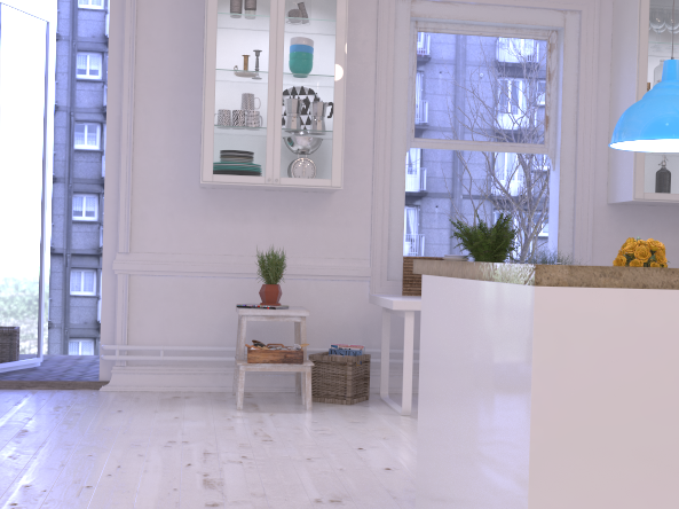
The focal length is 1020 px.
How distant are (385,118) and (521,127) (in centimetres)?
95

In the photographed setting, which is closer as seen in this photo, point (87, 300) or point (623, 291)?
point (623, 291)

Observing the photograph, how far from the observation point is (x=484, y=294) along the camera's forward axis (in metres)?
2.43

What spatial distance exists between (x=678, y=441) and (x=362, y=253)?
4.29 meters

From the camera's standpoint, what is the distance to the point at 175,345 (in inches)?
244

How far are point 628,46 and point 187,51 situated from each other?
273cm

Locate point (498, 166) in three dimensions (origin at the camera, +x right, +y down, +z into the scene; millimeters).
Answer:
(1561, -858, 9927)

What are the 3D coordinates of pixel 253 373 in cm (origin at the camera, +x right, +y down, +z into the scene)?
(-53, 73, 624)

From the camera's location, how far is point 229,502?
345 cm

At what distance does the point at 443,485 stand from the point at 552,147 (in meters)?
4.27

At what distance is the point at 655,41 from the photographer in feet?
20.4

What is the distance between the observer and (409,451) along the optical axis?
444 centimetres

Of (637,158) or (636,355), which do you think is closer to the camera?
(636,355)

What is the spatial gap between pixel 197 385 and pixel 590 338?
14.3ft

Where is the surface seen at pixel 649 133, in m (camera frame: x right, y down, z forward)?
(1.41, -0.55, 4.57)

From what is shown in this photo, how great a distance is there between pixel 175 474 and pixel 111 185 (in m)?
2.74

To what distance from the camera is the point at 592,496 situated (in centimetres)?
209

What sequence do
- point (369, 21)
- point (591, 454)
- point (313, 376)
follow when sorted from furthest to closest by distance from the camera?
point (369, 21) > point (313, 376) > point (591, 454)

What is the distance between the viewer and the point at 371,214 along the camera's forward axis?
6359 millimetres

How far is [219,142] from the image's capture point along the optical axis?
5.83 meters

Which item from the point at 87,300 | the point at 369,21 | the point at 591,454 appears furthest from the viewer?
the point at 87,300

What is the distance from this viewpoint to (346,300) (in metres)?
6.34
